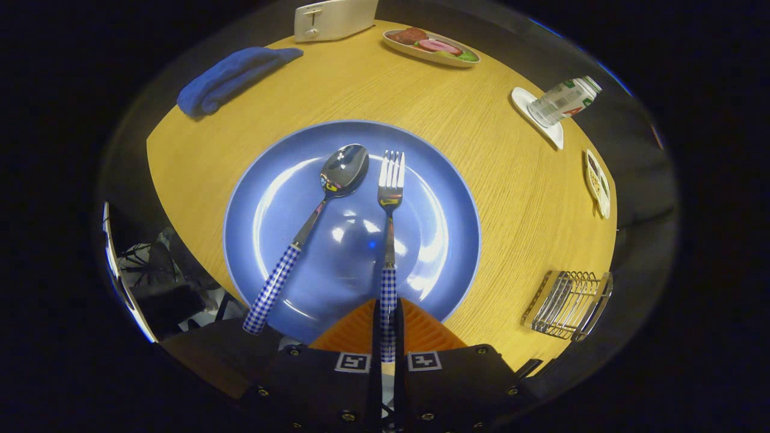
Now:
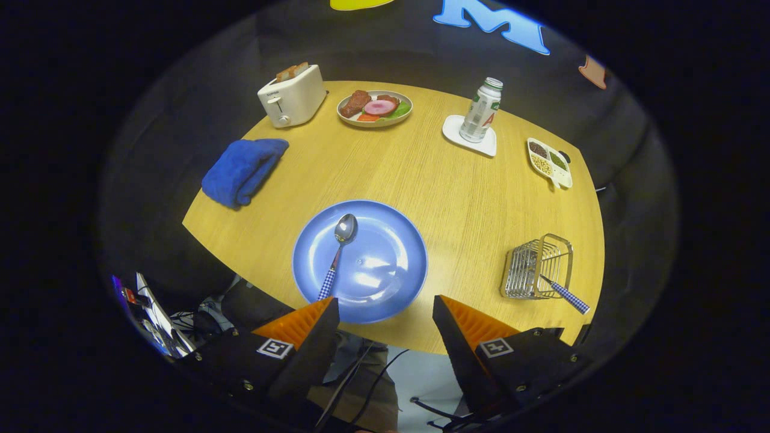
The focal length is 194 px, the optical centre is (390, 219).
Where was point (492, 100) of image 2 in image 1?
[587, 96]
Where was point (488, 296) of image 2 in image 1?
[510, 321]
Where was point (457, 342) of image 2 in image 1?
on the gripper
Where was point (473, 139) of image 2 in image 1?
[542, 122]
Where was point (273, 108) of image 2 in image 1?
[305, 21]
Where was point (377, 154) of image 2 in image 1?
[425, 84]
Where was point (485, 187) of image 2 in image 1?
[547, 179]
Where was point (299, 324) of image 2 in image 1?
on the gripper
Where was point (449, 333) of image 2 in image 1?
on the gripper
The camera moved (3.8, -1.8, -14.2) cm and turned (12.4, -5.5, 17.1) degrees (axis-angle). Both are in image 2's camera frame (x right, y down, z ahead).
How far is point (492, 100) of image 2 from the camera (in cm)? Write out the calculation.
Match in image 1: (587, 96)
Lens distortion: too large to triangulate
Estimated depth: about 26.5 cm
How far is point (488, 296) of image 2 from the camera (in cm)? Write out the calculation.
Match in image 1: (510, 321)
Lens distortion: too large to triangulate
Estimated depth: about 25.7 cm
